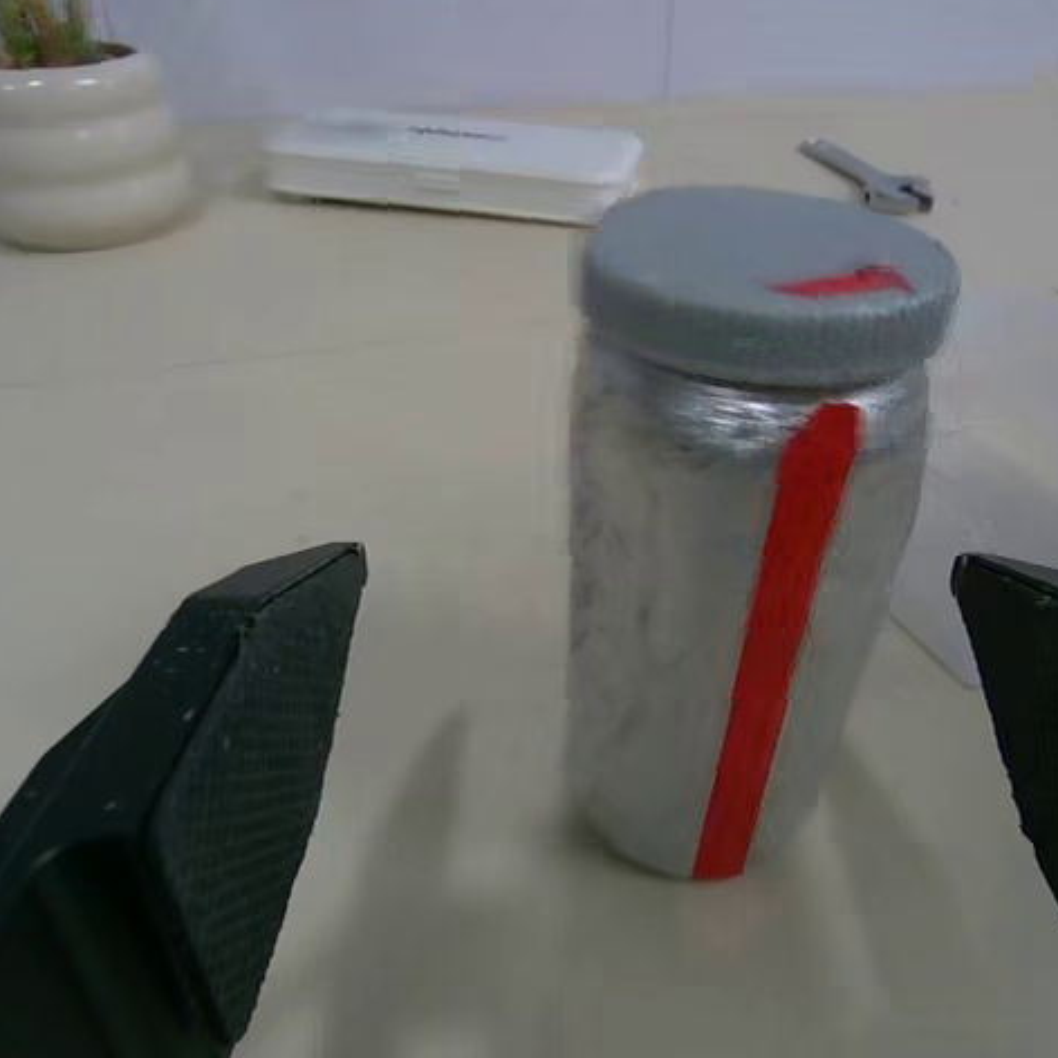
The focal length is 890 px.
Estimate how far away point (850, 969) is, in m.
0.150
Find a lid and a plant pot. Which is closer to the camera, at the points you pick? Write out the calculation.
Lid: pixel (767, 281), depth ≈ 10.8 cm
Plant pot: pixel (61, 140), depth ≈ 36.3 cm
Comparison: 10.8 < 36.3
Closer: lid
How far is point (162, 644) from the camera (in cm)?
7.0
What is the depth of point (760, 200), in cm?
13.3
